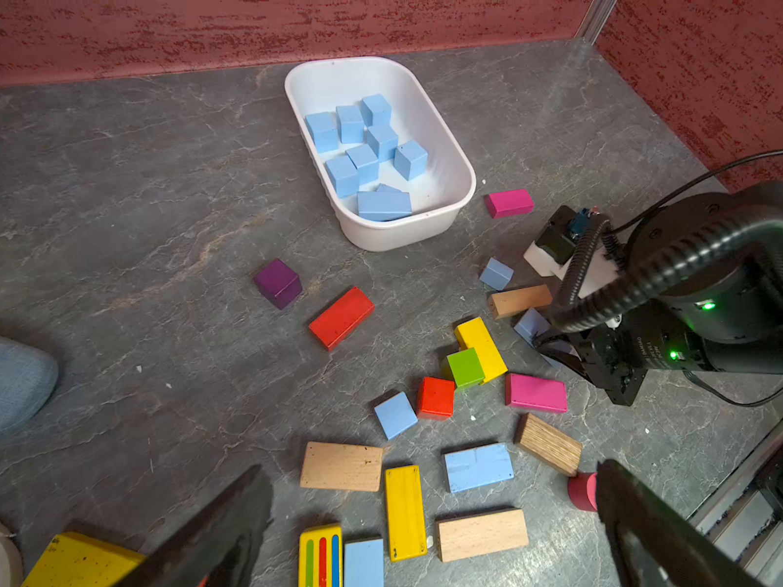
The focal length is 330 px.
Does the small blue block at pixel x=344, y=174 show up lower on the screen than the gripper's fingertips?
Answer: No
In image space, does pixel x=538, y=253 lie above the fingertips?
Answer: Yes
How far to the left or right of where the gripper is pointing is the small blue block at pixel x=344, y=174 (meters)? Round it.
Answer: Left: 0.10m
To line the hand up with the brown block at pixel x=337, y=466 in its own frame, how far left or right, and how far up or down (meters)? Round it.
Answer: Left: 0.07m, then down: 0.14m
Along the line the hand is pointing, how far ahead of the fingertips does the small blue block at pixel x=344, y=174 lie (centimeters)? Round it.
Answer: ~33cm
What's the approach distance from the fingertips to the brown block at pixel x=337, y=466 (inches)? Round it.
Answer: ~4in
